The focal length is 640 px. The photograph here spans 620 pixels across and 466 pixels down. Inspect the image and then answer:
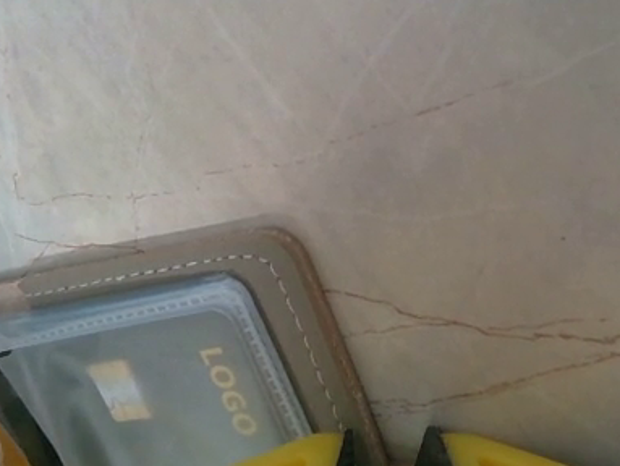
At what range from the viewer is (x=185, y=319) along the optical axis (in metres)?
0.096

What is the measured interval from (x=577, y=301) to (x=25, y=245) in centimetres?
9.3

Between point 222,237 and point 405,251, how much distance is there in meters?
0.028

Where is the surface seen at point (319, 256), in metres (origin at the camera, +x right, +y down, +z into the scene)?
(0.002, 0.003, 0.085)

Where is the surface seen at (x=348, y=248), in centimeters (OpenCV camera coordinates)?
(0.5, 0.2, 8.2)

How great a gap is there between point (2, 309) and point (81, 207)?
0.107 ft

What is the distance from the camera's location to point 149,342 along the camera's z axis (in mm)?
101

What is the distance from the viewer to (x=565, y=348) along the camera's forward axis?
7.3 centimetres

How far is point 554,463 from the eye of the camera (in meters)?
0.074

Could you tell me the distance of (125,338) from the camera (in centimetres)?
10.3

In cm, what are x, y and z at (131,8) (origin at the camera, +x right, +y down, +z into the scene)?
(-2.2, -2.8, 8.3)

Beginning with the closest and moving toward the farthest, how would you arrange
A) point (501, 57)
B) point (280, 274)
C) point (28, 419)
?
1. point (501, 57)
2. point (280, 274)
3. point (28, 419)

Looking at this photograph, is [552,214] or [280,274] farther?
[280,274]

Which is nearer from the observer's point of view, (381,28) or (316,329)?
(381,28)

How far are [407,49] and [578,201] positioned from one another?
0.080 feet

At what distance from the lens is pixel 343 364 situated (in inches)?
3.55

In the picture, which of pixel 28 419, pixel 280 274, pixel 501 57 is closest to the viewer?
pixel 501 57

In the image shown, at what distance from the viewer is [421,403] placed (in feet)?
0.288

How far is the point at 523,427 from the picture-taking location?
0.081m

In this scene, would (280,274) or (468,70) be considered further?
(280,274)

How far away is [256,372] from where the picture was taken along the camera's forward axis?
0.310 feet

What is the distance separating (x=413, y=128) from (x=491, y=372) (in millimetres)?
33

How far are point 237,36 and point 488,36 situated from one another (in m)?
0.030
